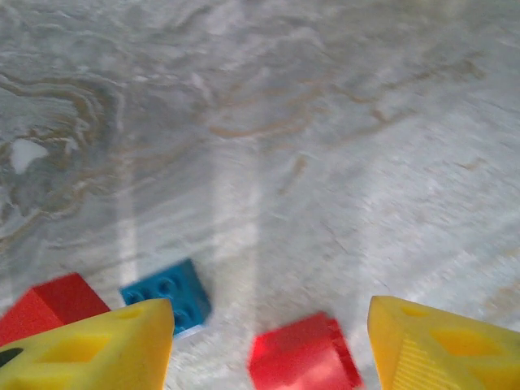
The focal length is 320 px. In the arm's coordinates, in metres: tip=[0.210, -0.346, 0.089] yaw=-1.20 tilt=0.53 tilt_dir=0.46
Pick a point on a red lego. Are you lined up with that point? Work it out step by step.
Red lego: at (304, 355)
Spot straight below the gripper: (275, 274)
Error right in the image ~ 0.012 m
Error up in the image ~ -0.029 m
Image right, in the arm's axes = (cos(yaw), sin(yaw)) = (cos(-1.20), sin(-1.20)) = (0.362, -0.932)
Image up, in the arm's axes = (-sin(yaw), cos(yaw)) = (0.932, 0.362)
Move = error right * image right + error up * image up = 0.012 * (0.362, -0.932) + (-0.029) * (0.932, 0.362) = (-0.023, -0.022) m
New position = tip + move = (0.210, -0.346) + (-0.023, -0.022) = (0.187, -0.368) m
Length of the move = sqrt((-0.023)**2 + (-0.022)**2) = 0.032 m
Lined up (within 0.02 m)? 0.032 >= 0.02, so no
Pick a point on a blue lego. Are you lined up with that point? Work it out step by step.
Blue lego: at (175, 283)
Spot straight below the gripper: (275, 274)
Error right in the image ~ -0.046 m
Error up in the image ~ -0.002 m
Image right, in the arm's axes = (cos(yaw), sin(yaw)) = (cos(-1.20), sin(-1.20)) = (0.362, -0.932)
Image up, in the arm's axes = (-sin(yaw), cos(yaw)) = (0.932, 0.362)
Move = error right * image right + error up * image up = -0.046 * (0.362, -0.932) + (-0.002) * (0.932, 0.362) = (-0.019, 0.042) m
New position = tip + move = (0.210, -0.346) + (-0.019, 0.042) = (0.191, -0.304) m
Length of the move = sqrt((-0.019)**2 + 0.042**2) = 0.046 m
Lined up (within 0.02 m)? 0.046 >= 0.02, so no
